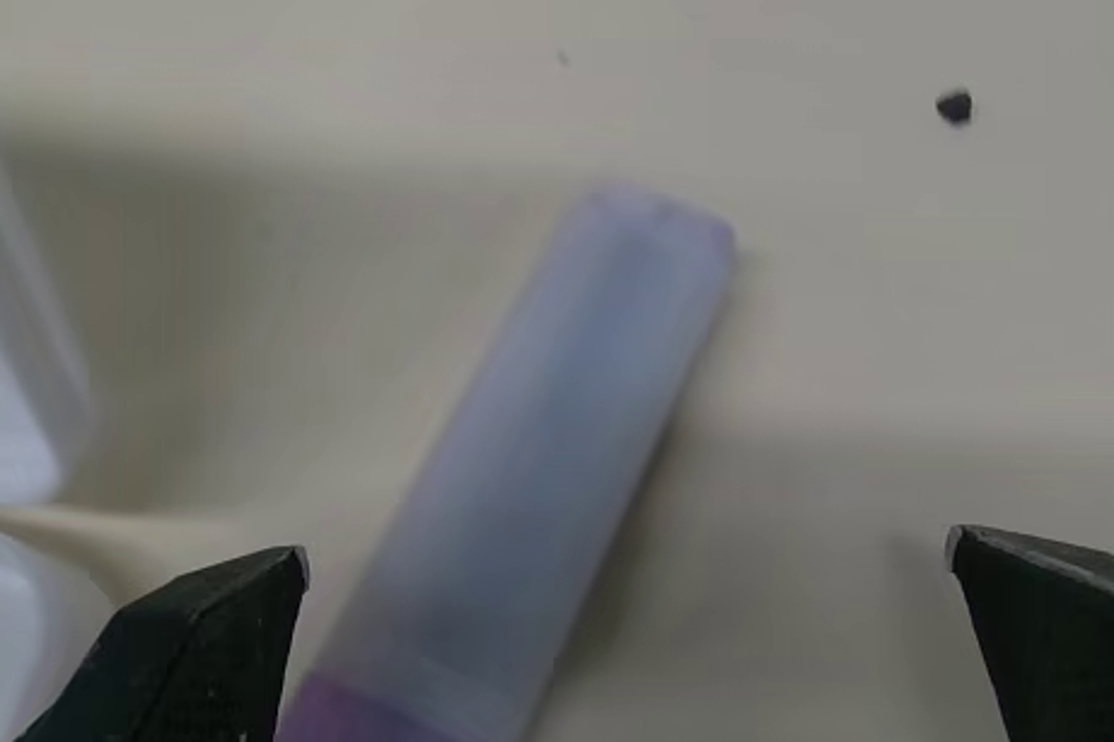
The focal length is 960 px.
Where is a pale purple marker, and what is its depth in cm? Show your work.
Location: (506, 610)
Opposite edges: (366, 568), (554, 662)
Size in pixels = sqrt((554 - 366)^2 + (662 - 568)^2) = 210 px
Real size ≈ 2.8 cm
Distance = focal length * real size / size in pixels = 960 * 2.8 / 210 = 12.8 cm
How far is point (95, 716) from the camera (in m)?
0.064
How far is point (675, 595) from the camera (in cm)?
13.0
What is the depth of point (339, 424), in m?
0.141
